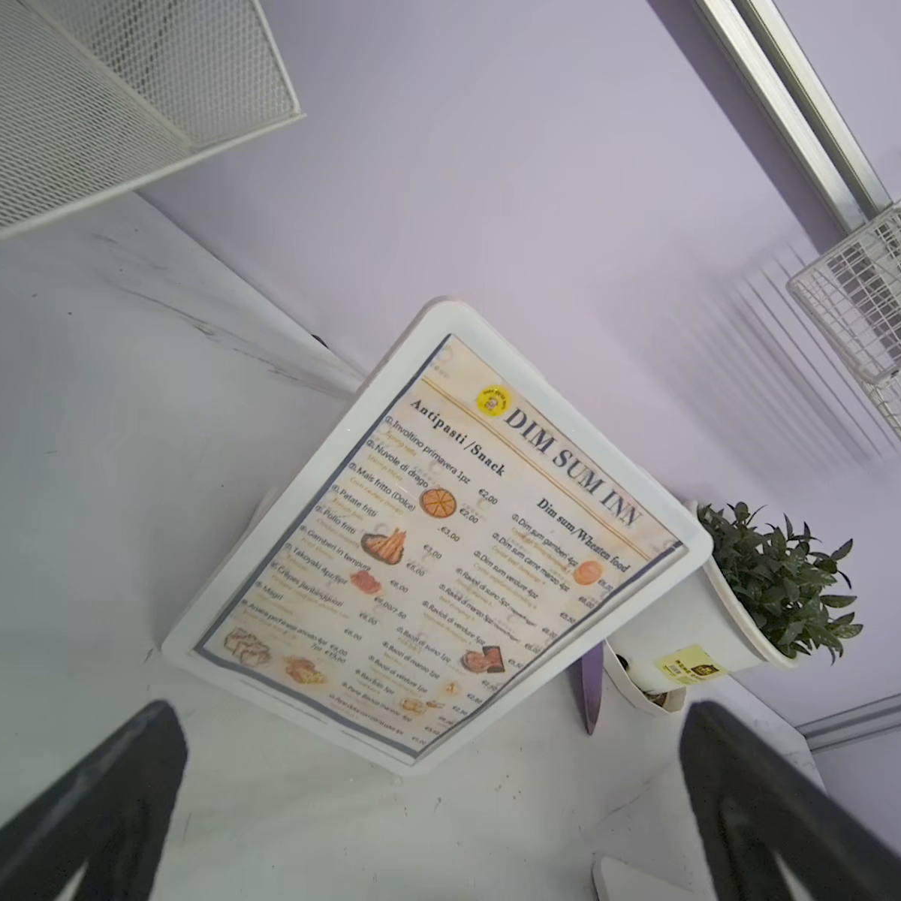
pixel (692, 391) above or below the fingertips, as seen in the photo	above
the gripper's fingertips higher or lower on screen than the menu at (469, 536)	lower
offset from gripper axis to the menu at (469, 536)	right 13mm, down 47mm
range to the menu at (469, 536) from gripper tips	129mm
